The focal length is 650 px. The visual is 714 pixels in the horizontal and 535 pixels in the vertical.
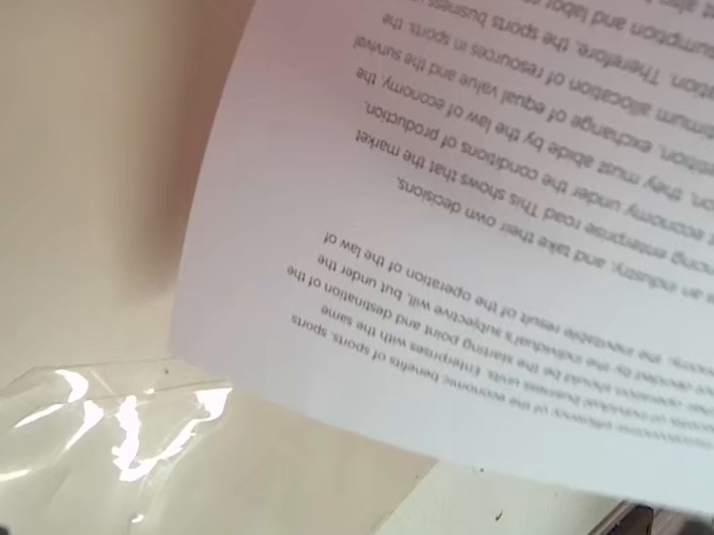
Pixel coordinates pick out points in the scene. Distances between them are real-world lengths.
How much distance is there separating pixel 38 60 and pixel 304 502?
0.19 m

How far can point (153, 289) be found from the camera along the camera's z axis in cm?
20.4

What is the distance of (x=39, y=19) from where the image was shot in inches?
6.28

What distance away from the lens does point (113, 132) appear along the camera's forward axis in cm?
18.1

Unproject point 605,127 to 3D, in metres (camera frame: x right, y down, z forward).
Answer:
(0.049, -0.026, 0.129)

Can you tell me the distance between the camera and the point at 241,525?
0.841ft

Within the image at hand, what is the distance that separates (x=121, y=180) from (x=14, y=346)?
52 mm

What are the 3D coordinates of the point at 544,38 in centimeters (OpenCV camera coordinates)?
(3.7, -4.3, 12.6)

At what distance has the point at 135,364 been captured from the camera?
0.676 feet

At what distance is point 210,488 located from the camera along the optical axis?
9.49 inches

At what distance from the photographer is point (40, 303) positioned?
0.589ft

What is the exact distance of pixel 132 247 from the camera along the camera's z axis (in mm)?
195

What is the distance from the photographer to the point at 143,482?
0.719 ft

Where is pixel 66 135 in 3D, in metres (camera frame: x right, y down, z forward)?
(-0.080, -0.034, 0.172)
